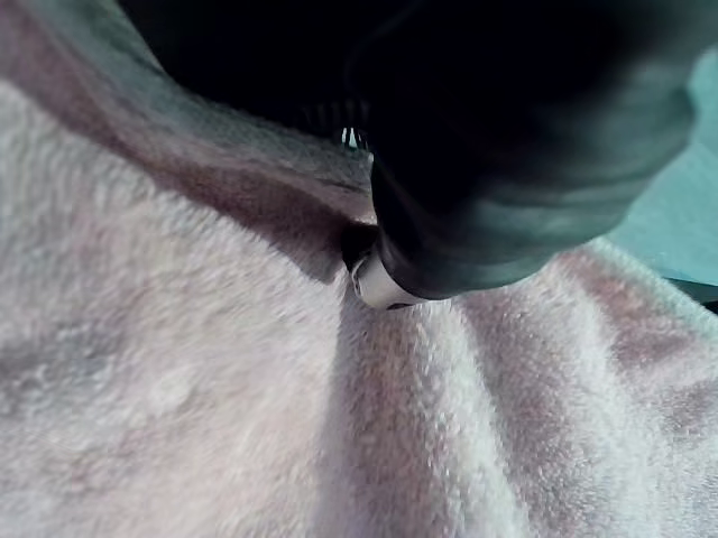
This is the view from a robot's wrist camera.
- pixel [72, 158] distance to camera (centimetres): 9.5
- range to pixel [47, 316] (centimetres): 9.5
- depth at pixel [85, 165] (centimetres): 9.6
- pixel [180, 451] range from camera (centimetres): 10.4
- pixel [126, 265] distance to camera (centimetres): 9.7
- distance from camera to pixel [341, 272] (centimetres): 9.9
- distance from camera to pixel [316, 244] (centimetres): 9.6
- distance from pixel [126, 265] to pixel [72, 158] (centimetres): 3.3
